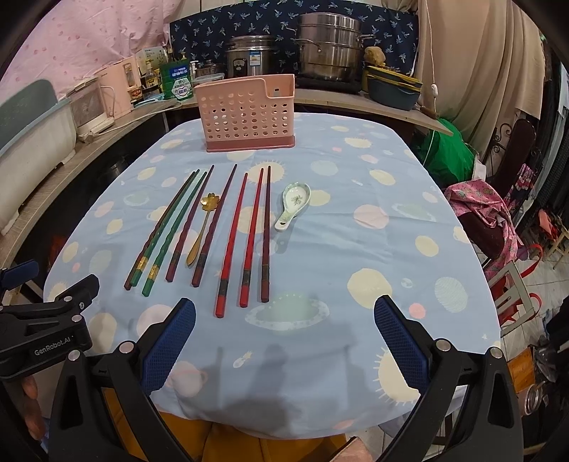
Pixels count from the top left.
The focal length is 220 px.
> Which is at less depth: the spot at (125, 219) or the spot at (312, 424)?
spot at (312, 424)
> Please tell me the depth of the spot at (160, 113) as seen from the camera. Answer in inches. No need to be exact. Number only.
25
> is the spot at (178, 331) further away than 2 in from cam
Yes
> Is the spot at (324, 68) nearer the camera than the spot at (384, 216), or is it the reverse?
spot at (384, 216)
